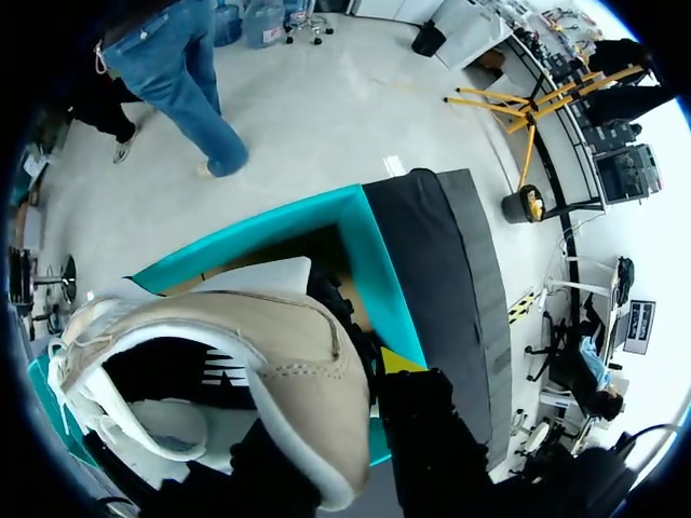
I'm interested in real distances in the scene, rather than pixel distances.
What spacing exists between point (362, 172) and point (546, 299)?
2001 mm

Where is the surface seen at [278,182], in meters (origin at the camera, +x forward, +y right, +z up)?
(1.036, -0.416, 0.417)

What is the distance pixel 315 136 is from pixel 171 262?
3.875 feet

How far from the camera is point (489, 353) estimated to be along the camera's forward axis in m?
0.413

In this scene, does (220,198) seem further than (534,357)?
No

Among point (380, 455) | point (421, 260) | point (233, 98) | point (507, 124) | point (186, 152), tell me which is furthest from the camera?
point (507, 124)

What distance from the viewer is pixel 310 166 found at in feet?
3.549

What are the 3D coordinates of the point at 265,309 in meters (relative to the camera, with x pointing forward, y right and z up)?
(0.083, -0.038, -0.017)

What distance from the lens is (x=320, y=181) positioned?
1.095 metres

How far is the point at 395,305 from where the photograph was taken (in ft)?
0.700

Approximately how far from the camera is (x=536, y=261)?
1.542m

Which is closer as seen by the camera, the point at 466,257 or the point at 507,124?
the point at 466,257

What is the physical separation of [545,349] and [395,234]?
83.07 inches

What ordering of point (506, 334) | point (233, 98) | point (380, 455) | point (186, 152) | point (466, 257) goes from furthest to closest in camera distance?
point (233, 98), point (186, 152), point (506, 334), point (466, 257), point (380, 455)

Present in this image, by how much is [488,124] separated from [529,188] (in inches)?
28.53

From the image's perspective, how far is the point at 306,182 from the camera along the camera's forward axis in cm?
107.5

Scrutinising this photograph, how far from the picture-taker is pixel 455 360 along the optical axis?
1.261ft

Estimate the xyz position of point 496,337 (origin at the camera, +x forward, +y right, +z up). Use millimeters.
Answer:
(419, 298, -158)

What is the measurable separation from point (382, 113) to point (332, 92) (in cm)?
35.6

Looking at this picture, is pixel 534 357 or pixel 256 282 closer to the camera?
pixel 256 282

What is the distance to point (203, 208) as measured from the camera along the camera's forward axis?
0.895 metres

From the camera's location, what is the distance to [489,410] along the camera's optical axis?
0.421m

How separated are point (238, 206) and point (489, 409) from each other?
1262 millimetres
